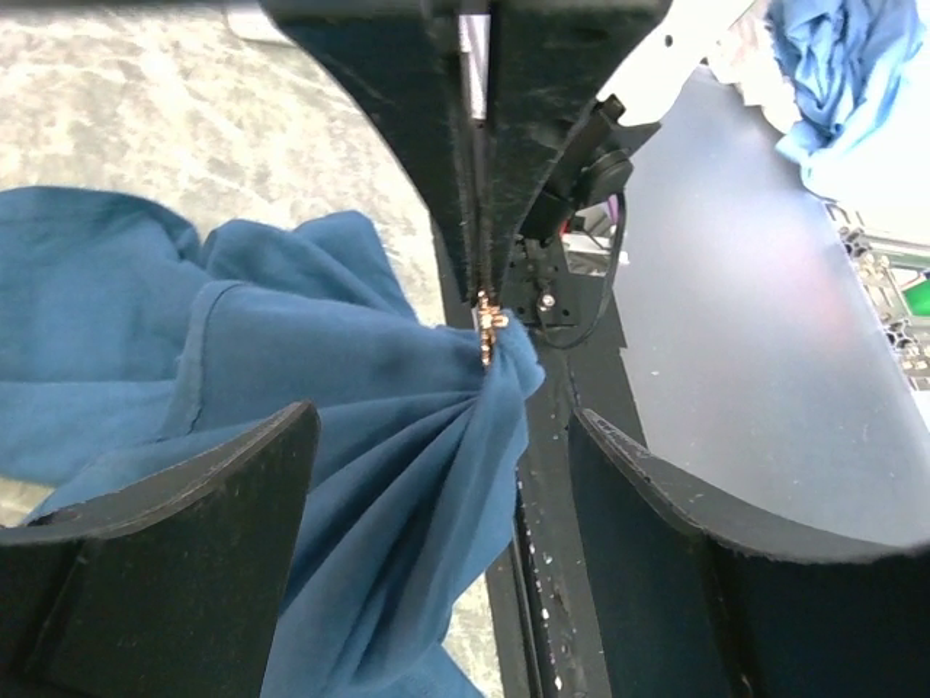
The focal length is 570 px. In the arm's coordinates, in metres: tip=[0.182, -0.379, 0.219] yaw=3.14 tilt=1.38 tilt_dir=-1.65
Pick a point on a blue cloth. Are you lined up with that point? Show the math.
Blue cloth: at (153, 342)
Spot straight below the gripper: (411, 450)
Offset right in the image ~ -0.109 m
Offset up in the image ~ 0.098 m
Image right, in the arm's axes = (cos(yaw), sin(yaw)) = (cos(3.14), sin(3.14)) = (-1.000, 0.002)
Image up, in the arm's axes = (-sin(yaw), cos(yaw)) = (-0.002, -1.000)
Move = offset right * image right + offset up * image up = -0.109 * (-1.000, 0.002) + 0.098 * (-0.002, -1.000) = (0.109, -0.098) m
Target = tip + move = (0.182, -0.379) + (0.109, -0.098) = (0.291, -0.477) m
Distance to move = sqrt(0.109**2 + (-0.098)**2) = 0.147 m
Lined up (within 0.02 m)? 0.147 >= 0.02, so no
